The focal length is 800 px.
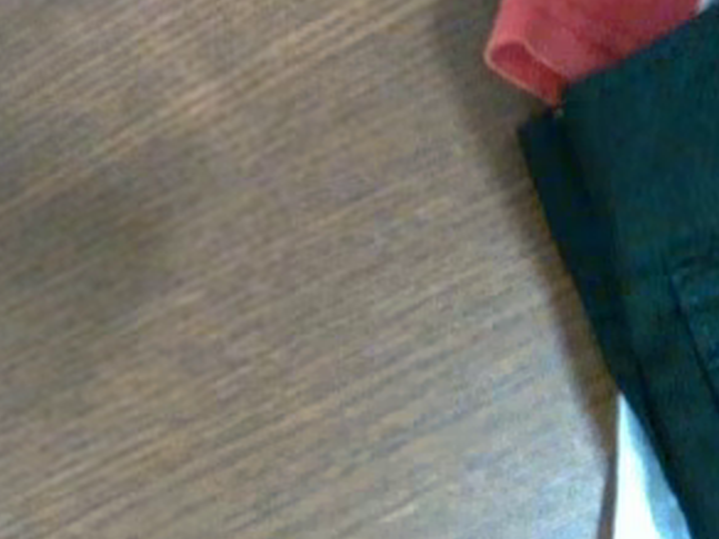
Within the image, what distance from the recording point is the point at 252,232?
0.629 feet

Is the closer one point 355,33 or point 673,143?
point 673,143

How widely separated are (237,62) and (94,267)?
6.0 cm

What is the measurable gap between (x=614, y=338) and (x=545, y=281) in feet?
0.068

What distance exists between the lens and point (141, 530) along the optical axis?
7.30 inches

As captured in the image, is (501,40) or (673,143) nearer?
(673,143)

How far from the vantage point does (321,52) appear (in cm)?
19.6

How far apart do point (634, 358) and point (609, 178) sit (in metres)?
0.039

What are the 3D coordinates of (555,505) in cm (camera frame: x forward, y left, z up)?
(19.5, -4.7, -5.7)

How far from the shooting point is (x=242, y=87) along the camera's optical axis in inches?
7.61

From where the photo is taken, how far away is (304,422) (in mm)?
191

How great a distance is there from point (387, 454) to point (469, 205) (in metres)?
0.063

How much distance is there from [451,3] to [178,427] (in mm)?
122

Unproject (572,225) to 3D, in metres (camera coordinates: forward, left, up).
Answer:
(0.191, -0.049, 0.010)

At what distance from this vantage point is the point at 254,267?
0.191 meters

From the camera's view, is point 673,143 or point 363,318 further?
point 363,318

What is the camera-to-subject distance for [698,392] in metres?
0.173

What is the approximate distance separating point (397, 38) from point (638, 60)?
0.058 m

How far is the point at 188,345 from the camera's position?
0.189 metres

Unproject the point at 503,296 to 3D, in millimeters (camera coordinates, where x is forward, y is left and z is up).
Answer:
(197, -34, -7)

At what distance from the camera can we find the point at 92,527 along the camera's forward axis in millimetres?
184
